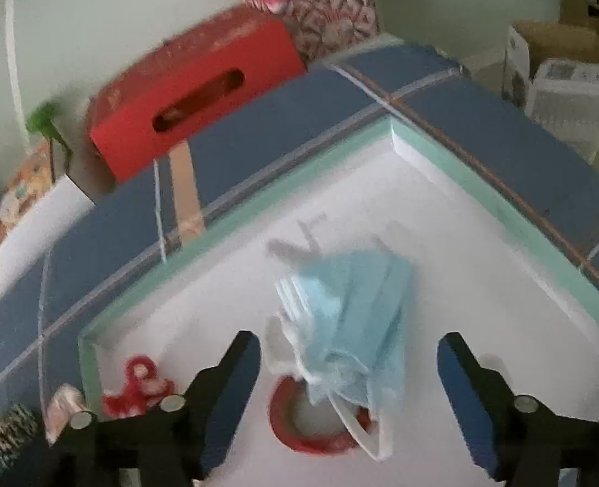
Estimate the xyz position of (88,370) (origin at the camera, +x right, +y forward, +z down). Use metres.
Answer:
(-0.165, 0.208, 0.094)

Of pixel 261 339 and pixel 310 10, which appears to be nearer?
pixel 261 339

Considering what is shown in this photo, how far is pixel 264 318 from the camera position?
0.212m

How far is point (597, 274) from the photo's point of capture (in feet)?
0.485

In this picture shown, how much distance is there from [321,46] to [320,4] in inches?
3.30

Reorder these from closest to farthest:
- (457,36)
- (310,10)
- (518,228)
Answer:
(518,228) → (310,10) → (457,36)

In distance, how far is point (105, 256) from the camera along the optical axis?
0.313 metres

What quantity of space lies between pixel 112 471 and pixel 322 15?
24.81 inches

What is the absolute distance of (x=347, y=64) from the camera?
1.174 ft

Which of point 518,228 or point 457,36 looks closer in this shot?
point 518,228

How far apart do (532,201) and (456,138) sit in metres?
0.084

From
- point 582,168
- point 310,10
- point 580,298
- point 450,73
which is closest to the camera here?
point 580,298

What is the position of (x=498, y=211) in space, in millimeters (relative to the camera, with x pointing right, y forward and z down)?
(117, 173, -19)

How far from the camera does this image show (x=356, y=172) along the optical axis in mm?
246

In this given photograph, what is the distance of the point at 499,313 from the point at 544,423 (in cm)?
12.0

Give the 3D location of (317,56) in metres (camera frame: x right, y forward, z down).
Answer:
(0.023, 0.551, -0.341)

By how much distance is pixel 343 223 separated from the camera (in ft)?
0.750

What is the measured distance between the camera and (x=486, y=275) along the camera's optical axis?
0.177 m

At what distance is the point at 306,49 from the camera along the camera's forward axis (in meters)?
0.533

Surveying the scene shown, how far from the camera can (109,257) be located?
31.0cm

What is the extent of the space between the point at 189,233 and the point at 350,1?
500 mm

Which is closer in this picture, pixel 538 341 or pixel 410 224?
pixel 538 341

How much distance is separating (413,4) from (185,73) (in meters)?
0.670
